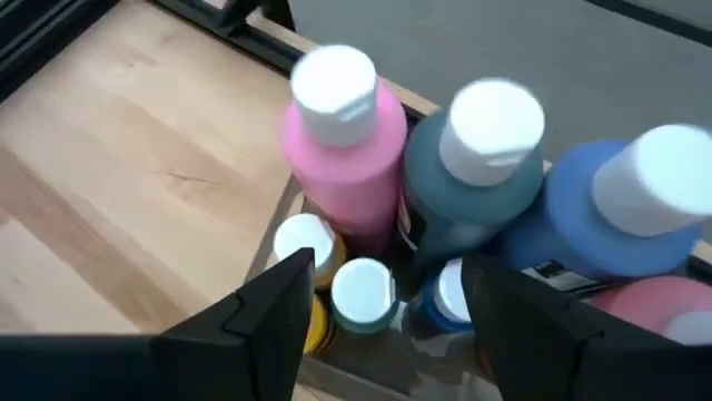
Report the depth value at the large blue bottle seen at (612,212).
A: 0.07 m
B: 0.11 m
C: 0.17 m
B
Order the dark teal bottle seen at (476,177) and the spot at pixel (518,59) by distance to the camera: which is closest?
A: the spot at pixel (518,59)
B: the dark teal bottle seen at (476,177)
B
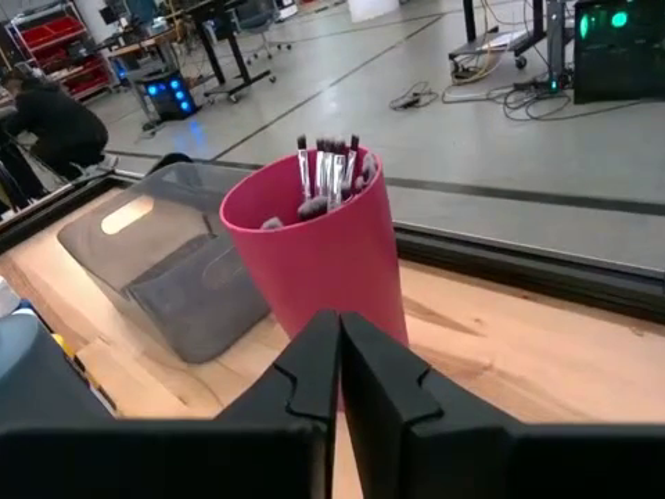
Report the depth value at the red cup seen at (322,248).
A: 0.08 m
B: 0.18 m
B
Order the spot at pixel (208,325) and the spot at pixel (295,289) by distance to the camera: which is closest?
A: the spot at pixel (295,289)
B: the spot at pixel (208,325)
A
